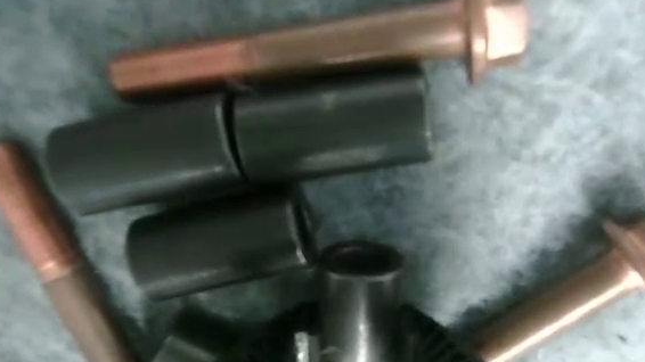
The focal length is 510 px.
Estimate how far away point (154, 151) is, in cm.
8.8
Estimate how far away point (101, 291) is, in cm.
11.5
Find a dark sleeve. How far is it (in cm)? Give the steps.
Pixel: (357, 352)
Edges: (319, 329), (400, 328)
Size in pixels = sqrt((400 - 319)^2 + (329 - 328)^2) = 81 px
True size: about 1.7 cm
Depth = focal length * true size / size in pixels = 510 * 1.7 / 81 = 10.7 cm
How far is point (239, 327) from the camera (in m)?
0.12
